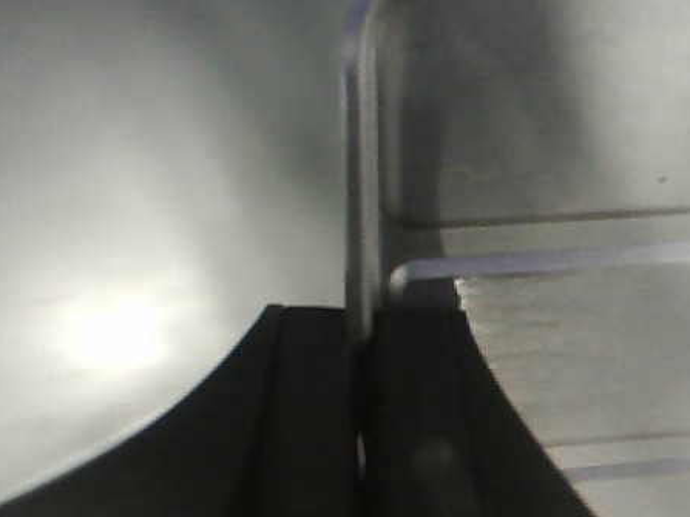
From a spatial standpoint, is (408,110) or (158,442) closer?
(158,442)

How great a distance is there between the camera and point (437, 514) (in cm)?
7.4

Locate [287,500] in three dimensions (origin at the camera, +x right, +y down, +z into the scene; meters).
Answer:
(-0.006, 0.024, 0.077)

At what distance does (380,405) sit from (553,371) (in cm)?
7.1

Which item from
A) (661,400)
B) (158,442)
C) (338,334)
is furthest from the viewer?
(661,400)

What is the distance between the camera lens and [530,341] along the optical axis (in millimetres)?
145

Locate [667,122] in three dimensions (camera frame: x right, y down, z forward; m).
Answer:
(0.055, -0.023, 0.130)

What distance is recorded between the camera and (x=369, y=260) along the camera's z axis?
111 mm

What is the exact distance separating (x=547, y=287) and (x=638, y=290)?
0.018 metres

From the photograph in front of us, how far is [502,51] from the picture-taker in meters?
0.118

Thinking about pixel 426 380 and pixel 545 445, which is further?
pixel 545 445

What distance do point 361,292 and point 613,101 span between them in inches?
2.17

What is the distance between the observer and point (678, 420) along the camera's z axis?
0.160m

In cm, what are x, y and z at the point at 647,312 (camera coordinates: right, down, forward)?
(5.7, 1.0, 14.4)

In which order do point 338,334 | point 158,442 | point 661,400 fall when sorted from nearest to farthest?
point 158,442 < point 338,334 < point 661,400

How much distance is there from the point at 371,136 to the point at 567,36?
0.117 feet

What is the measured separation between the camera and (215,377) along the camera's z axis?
0.306 ft

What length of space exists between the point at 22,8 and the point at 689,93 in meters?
0.245

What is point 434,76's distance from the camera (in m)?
0.120

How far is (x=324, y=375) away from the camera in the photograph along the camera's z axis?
9.7cm

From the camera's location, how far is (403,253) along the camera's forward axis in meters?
0.128

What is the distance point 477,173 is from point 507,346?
36 mm

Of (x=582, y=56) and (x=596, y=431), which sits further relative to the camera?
(x=596, y=431)
